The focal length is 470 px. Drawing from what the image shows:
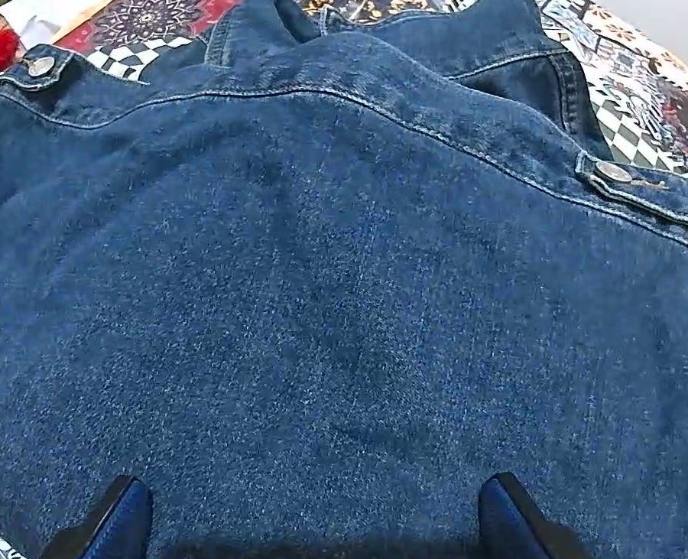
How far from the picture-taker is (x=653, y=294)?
142mm

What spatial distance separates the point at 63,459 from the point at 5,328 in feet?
0.205

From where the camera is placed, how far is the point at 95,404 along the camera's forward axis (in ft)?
0.385

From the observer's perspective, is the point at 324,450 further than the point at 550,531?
Yes

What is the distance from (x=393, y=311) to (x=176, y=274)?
6.6cm

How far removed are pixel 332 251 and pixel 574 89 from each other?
0.146m

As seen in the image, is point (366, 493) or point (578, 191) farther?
point (578, 191)

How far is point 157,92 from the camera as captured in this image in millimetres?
199

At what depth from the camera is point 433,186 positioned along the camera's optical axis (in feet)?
0.511

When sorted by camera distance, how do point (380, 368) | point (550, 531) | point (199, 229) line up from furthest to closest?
1. point (199, 229)
2. point (380, 368)
3. point (550, 531)

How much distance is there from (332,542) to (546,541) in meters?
0.050

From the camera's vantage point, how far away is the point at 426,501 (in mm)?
104

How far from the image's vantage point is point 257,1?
24.2 cm

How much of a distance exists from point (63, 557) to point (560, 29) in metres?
0.540

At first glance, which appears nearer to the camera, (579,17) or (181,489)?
(181,489)

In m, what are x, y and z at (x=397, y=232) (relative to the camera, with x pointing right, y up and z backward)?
(0.016, 0.015, -0.146)

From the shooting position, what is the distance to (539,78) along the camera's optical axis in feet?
0.603

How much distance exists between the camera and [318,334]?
0.127 metres

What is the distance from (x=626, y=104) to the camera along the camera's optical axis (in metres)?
0.258

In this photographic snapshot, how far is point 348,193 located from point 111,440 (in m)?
0.104

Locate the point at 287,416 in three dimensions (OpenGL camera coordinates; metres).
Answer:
(-0.014, -0.035, -0.116)

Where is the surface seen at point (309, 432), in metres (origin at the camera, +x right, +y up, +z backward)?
(-0.008, -0.038, -0.113)

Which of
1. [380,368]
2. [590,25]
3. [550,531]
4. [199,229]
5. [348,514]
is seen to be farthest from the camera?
[590,25]
